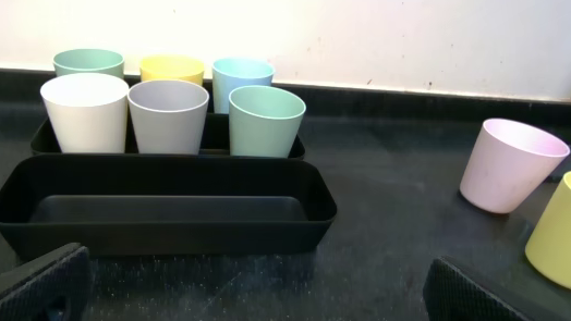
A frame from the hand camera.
Report the longest visible dimension of the pink cup at pixel (520,152). Use centimeters. 10 cm
Camera distance of the yellow cup at pixel (560,246)? Use centimeters. 29 cm
